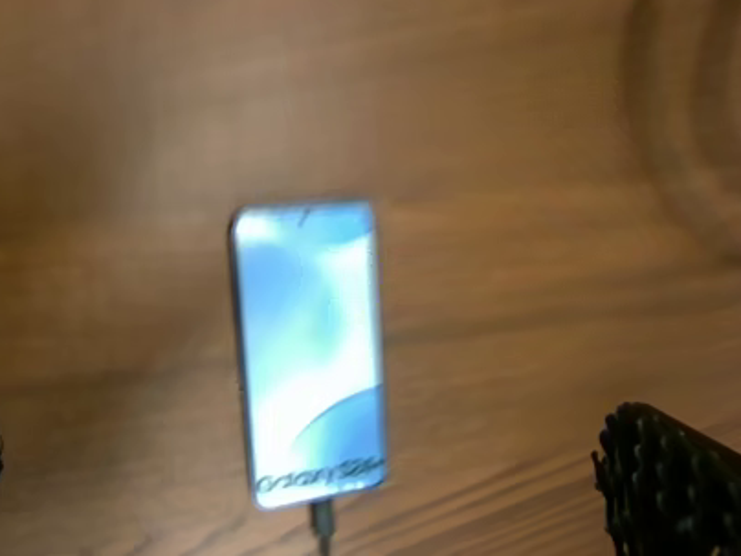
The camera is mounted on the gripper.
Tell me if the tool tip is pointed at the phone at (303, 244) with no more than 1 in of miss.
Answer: No
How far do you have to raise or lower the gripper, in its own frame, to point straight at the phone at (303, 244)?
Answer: Down: 2.9 in
